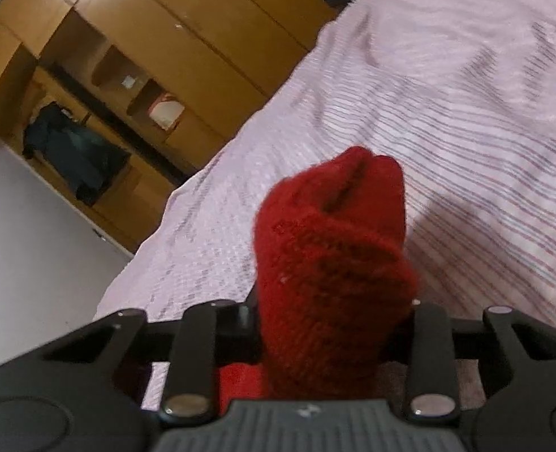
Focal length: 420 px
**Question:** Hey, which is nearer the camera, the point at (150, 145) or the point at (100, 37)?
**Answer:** point at (100, 37)

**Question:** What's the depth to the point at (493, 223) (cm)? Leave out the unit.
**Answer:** 20.3

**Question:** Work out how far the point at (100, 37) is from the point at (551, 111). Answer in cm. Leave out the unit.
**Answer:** 329.3

